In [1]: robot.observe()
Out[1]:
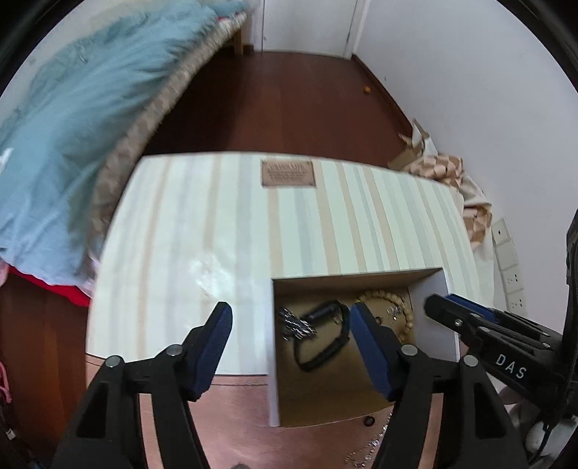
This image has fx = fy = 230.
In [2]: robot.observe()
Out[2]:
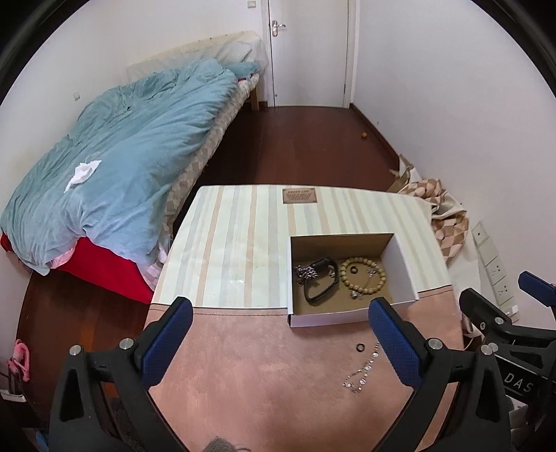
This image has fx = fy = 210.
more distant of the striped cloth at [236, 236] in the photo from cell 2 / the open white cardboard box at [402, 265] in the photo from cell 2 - The striped cloth
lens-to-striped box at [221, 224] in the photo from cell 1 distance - 11 in
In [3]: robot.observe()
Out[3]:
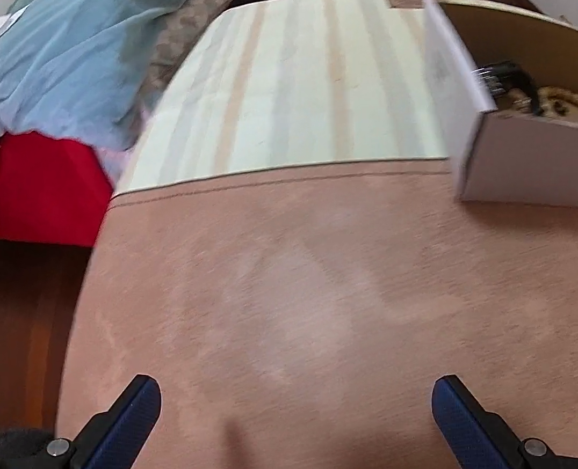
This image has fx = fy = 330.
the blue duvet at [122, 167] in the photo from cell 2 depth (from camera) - 14 in
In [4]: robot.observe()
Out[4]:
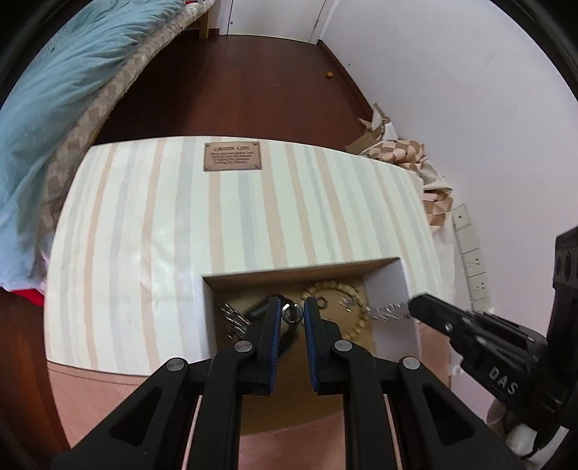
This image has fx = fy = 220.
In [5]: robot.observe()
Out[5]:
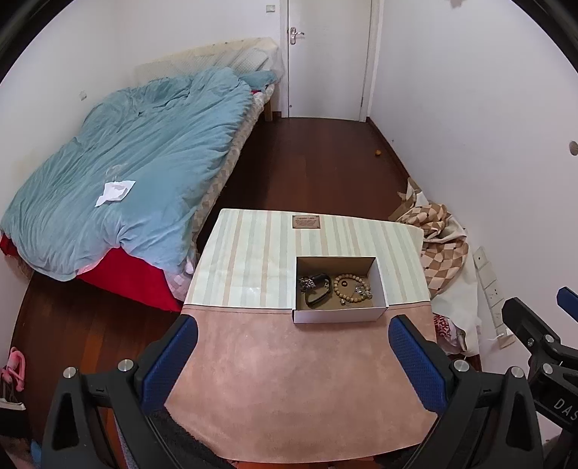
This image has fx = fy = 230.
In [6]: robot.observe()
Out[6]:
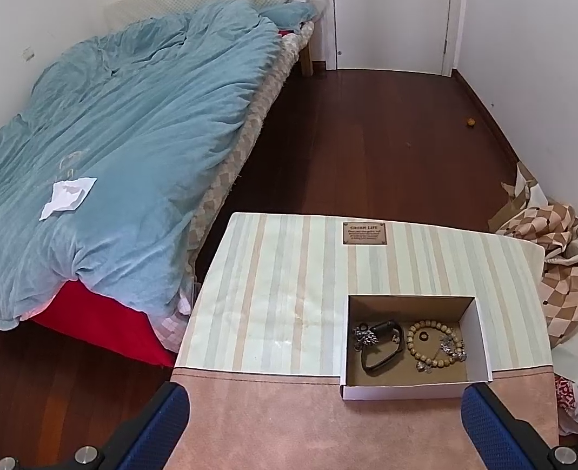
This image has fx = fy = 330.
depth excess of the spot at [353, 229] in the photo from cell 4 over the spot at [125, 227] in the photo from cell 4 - 3 in
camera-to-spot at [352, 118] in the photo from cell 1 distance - 45 in
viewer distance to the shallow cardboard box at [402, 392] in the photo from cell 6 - 13 in
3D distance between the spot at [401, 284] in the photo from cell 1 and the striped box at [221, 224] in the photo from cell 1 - 9 in
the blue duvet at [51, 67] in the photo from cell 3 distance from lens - 10 in
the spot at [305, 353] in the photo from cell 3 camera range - 6 in
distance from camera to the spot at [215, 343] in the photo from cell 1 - 3 in
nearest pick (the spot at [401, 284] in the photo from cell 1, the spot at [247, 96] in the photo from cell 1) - The spot at [401, 284] in the photo from cell 1
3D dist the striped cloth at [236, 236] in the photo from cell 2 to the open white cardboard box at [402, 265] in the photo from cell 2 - 12 in
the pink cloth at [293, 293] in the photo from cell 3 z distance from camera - 7 in
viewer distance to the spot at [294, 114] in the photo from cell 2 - 75 in
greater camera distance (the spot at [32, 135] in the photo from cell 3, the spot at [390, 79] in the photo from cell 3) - The spot at [32, 135] in the photo from cell 3
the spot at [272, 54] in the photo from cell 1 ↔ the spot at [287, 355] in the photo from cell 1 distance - 88 in
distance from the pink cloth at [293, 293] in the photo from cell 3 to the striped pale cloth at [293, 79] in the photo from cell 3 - 7 in
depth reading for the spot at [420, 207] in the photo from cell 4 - 13 in
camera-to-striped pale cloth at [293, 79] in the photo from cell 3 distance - 10 in
